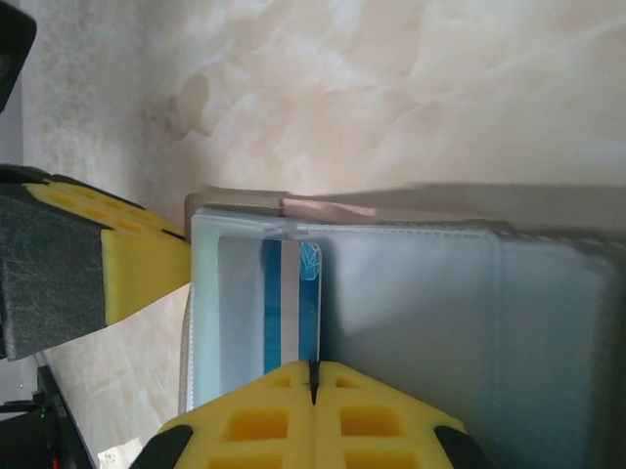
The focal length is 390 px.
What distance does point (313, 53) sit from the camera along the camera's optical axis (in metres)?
0.11

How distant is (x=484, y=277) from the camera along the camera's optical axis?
6.7 cm

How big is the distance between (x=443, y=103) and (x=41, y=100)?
19.21 inches

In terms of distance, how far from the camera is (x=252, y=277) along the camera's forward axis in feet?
0.38

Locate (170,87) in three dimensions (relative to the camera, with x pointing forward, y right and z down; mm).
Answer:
(181, -67, -72)

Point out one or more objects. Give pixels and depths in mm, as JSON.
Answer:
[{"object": "blue credit card", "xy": [291, 303], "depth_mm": 101}, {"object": "card holder", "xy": [441, 312], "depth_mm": 73}]

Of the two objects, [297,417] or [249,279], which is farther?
[249,279]

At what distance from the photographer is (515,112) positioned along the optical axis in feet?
0.24

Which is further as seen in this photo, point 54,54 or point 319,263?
point 54,54

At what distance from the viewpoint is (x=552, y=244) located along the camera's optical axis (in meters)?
0.07

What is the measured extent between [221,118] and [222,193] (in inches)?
1.15

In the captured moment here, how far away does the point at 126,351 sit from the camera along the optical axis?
0.24 metres

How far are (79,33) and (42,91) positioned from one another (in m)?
0.16

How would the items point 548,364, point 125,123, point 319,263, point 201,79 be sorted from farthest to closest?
point 125,123, point 201,79, point 319,263, point 548,364

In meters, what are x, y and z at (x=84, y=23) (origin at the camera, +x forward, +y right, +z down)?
(0.284, -0.171, -0.161)

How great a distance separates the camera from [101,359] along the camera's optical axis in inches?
11.40

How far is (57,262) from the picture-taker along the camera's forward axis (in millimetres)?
127

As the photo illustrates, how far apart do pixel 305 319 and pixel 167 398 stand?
0.14 meters
